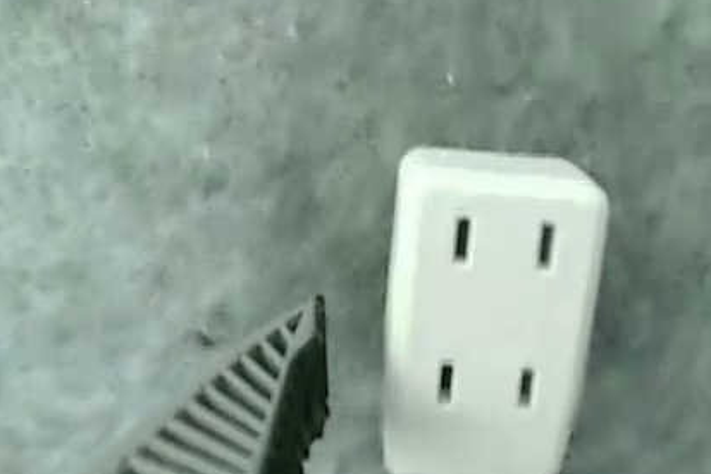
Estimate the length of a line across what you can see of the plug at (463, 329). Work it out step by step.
Real size ~ 2.7 cm
Edges: (386, 322), (590, 341)
Size in the image = sqrt((590 - 386)**2 + (341 - 322)**2) = 205 px
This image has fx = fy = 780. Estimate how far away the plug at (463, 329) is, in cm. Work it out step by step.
Distance = focal length * real size / size in the image = 780 * 2.7 / 205 = 10.3 cm
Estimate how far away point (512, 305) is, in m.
0.103
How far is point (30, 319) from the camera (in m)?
0.119
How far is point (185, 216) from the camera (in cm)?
11.9
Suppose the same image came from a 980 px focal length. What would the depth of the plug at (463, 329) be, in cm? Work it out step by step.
Distance = focal length * real size / size in the image = 980 * 2.7 / 205 = 12.9 cm
